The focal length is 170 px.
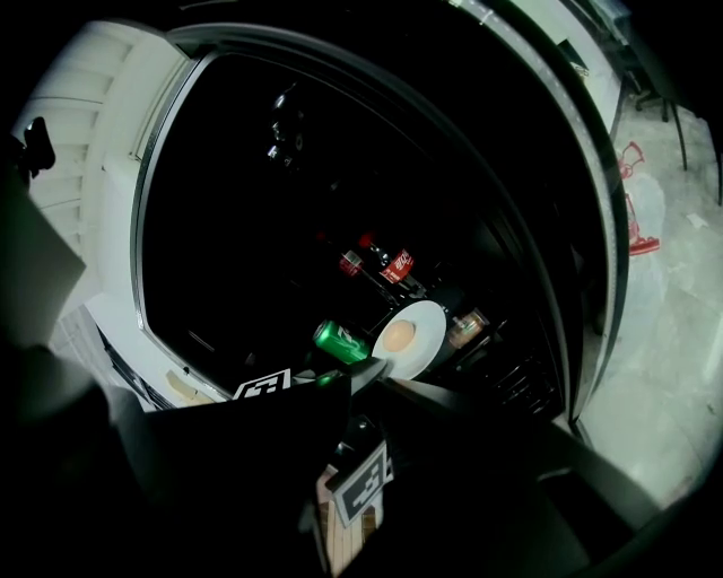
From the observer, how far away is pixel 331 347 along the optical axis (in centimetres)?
31.9

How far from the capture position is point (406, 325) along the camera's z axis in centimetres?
26.4

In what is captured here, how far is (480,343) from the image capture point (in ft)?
1.395

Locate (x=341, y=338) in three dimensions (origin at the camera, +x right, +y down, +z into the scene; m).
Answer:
(-0.045, 0.089, 0.322)

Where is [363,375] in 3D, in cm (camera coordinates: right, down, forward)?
(-0.2, 10.3, 19.8)

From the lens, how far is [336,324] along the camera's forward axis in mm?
332

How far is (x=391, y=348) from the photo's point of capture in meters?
0.265

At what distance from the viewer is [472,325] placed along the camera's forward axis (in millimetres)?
428

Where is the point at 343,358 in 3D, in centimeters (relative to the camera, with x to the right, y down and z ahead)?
(-4.2, 13.5, 33.4)

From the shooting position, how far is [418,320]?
0.876ft

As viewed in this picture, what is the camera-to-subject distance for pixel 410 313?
0.291 m

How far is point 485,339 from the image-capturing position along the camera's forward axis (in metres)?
0.416
